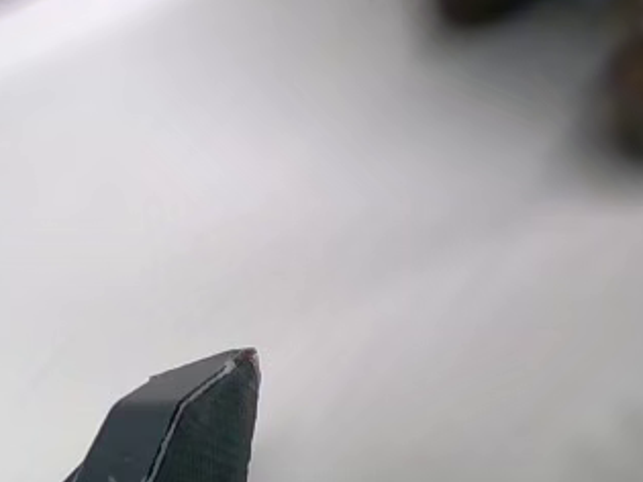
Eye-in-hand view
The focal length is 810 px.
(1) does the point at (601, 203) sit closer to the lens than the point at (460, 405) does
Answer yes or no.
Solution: No
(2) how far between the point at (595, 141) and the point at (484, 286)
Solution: 0.049 m
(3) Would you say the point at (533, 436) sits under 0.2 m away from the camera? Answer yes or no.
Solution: Yes
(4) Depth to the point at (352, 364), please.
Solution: 0.143 m
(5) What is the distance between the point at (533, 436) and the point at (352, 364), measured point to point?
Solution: 0.038 m
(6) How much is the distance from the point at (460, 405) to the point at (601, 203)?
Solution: 0.058 m
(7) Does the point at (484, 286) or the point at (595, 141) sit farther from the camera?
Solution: The point at (595, 141)
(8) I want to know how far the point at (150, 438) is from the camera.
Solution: 0.073 m
